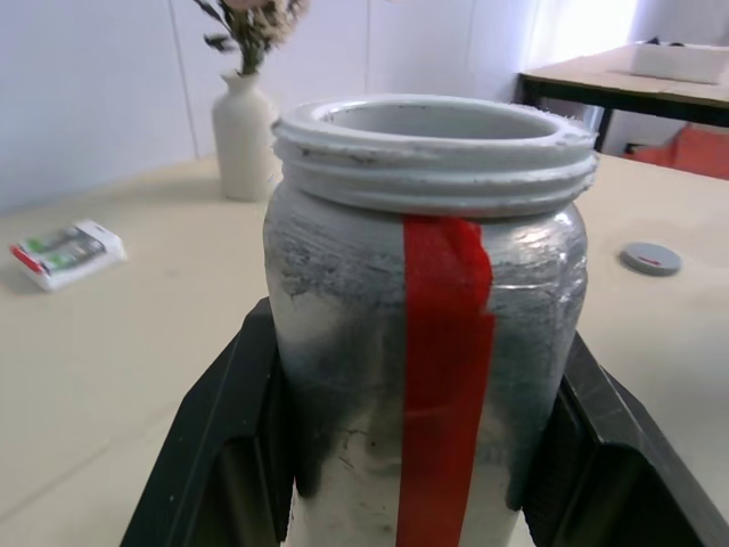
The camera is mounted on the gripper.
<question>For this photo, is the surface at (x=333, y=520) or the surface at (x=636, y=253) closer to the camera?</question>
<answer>the surface at (x=333, y=520)</answer>
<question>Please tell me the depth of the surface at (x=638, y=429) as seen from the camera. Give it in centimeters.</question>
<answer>5.8 centimeters</answer>
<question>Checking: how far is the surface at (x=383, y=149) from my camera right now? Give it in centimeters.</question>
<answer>5.2 centimeters</answer>
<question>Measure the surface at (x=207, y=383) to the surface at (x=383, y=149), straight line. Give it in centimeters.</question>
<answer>4.1 centimeters</answer>
